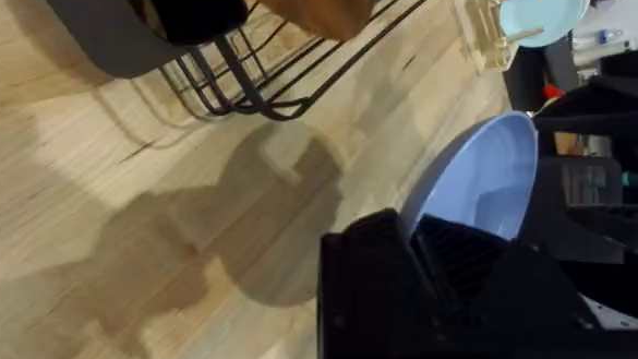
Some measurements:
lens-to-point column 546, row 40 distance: 65cm
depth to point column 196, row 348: 31cm
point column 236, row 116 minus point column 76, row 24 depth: 13cm
